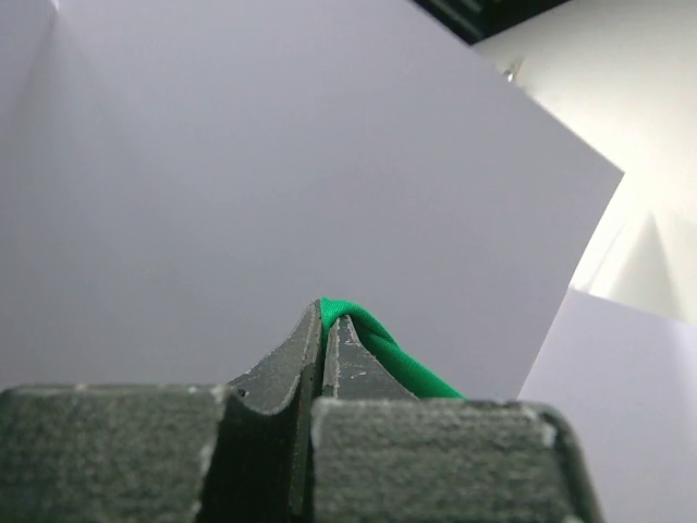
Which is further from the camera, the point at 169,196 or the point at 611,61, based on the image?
the point at 611,61

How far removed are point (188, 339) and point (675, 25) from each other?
1.940m

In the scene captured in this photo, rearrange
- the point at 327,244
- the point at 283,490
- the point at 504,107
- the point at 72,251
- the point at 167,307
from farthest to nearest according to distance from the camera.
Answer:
the point at 504,107
the point at 327,244
the point at 167,307
the point at 72,251
the point at 283,490

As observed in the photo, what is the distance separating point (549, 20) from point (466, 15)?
2.643 feet

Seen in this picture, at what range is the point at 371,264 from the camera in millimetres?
900

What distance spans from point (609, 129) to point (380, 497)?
1.874 meters

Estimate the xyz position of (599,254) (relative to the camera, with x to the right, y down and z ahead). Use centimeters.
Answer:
(81.7, -3.2, 136.8)

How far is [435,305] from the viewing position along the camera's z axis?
38.21 inches

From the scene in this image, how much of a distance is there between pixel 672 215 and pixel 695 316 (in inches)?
12.45

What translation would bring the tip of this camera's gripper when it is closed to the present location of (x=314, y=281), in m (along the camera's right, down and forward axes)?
(-0.060, 0.017, 0.717)

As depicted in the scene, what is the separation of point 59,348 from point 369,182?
64.1 cm

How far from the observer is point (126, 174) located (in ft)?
2.354

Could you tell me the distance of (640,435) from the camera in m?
0.828

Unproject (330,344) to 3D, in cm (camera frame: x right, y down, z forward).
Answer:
(-0.4, 2.0, 10.7)

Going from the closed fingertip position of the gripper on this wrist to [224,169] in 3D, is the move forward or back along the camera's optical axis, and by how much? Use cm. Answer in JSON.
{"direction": "forward", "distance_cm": 62.0}

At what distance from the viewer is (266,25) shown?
0.748 meters

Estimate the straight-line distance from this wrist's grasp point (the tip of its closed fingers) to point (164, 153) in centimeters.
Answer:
69.1

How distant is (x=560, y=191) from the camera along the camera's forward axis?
1.022 metres

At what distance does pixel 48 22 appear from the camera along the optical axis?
0.636 m

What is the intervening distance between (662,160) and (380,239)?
1065 mm

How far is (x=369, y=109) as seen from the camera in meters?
0.837

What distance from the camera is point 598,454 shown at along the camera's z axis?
872mm

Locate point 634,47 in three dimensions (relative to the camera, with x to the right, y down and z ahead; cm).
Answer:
(111.3, -83.9, 163.2)

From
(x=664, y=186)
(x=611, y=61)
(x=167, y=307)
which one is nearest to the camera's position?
(x=167, y=307)

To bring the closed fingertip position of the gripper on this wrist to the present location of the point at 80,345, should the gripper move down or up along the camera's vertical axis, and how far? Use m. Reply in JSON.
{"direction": "down", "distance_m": 0.126}

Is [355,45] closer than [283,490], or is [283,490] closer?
[283,490]

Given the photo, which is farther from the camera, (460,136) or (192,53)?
(460,136)
